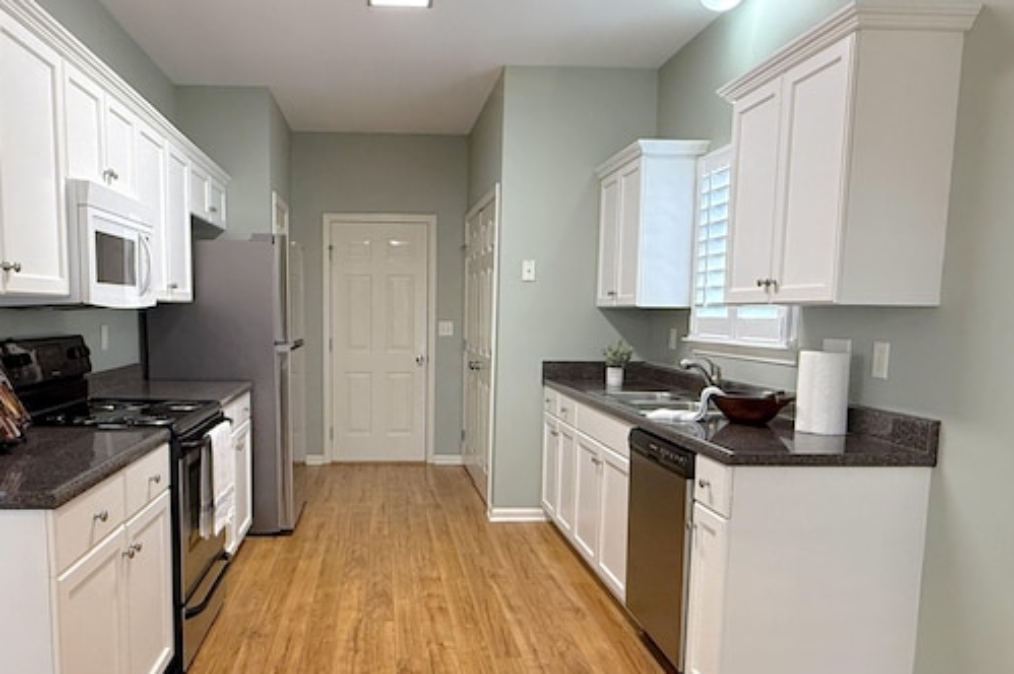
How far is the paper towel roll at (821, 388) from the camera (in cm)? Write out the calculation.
Edges: (826, 350), (820, 436)
Physical size: about 29.1 cm
Size in pixels = sqrt((826 - 820)^2 + (436 - 350)^2) = 86 px
Focal length: about 750 px
Depth = focal length * physical size / size in pixels = 750 * 29.1 / 86 = 253.8 cm
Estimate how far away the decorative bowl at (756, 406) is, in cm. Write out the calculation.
Edges: (708, 402), (793, 401)
Physical size: about 31.0 cm
Size in pixels = sqrt((793 - 708)^2 + (402 - 401)^2) = 85 px
Depth = focal length * physical size / size in pixels = 750 * 31.0 / 85 = 273.5 cm
